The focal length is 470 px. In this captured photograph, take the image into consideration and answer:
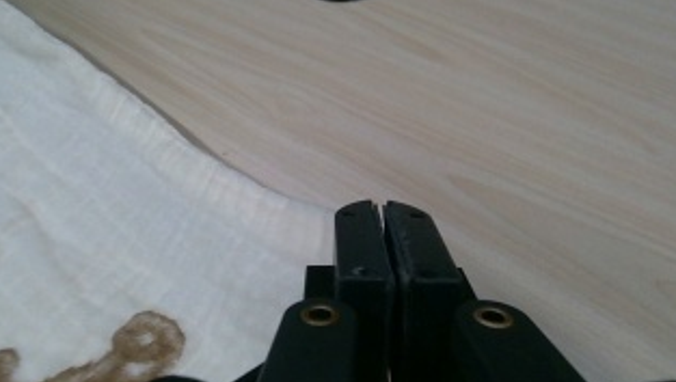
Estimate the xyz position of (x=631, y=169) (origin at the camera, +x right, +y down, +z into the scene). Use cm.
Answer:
(10.6, -0.8, 17.1)

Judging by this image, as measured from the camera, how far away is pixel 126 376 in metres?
0.139

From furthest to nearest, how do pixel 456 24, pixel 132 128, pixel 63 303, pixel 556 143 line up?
pixel 456 24
pixel 132 128
pixel 556 143
pixel 63 303

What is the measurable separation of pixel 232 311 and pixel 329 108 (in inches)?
3.70

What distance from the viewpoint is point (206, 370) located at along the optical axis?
0.139m

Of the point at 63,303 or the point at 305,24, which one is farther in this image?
the point at 305,24

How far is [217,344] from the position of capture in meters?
0.143

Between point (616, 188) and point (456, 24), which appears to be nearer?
point (616, 188)

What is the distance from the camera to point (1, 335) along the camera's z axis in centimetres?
15.0

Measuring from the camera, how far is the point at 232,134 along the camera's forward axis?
195mm

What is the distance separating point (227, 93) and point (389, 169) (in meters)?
0.083

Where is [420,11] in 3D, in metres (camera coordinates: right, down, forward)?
(0.040, -0.088, 0.234)

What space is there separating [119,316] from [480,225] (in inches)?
4.89

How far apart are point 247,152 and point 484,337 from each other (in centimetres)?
14.1

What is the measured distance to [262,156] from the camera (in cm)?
18.7

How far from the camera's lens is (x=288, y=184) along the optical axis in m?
0.178

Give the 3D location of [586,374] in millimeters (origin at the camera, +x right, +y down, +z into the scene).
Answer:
(70, 52, 131)

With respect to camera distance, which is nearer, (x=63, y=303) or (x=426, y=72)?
(x=63, y=303)

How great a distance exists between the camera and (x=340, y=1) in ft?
0.853

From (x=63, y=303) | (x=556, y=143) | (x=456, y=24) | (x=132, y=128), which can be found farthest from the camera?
(x=456, y=24)

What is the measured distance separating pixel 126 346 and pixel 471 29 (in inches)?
7.73

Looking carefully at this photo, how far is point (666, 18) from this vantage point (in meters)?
0.217

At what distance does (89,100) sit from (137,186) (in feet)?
0.203
